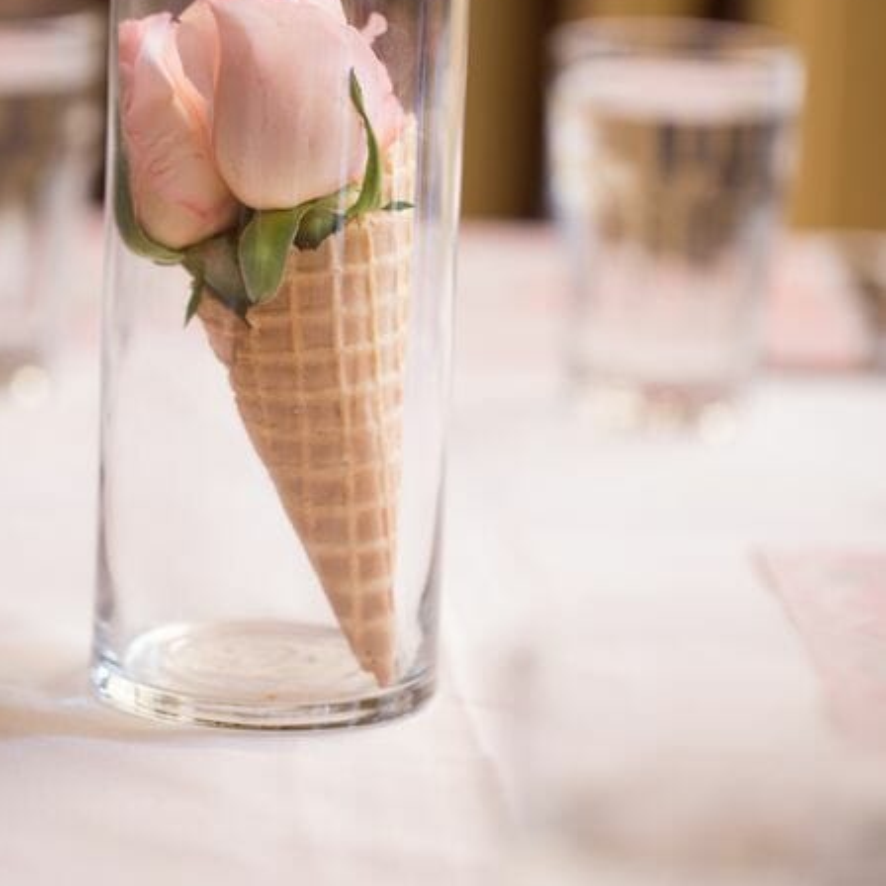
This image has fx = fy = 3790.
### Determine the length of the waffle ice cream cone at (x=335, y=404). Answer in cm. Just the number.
12.9

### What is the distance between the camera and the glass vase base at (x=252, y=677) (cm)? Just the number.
87.9

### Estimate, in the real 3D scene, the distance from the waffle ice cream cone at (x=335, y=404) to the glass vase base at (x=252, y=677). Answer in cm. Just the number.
6.7

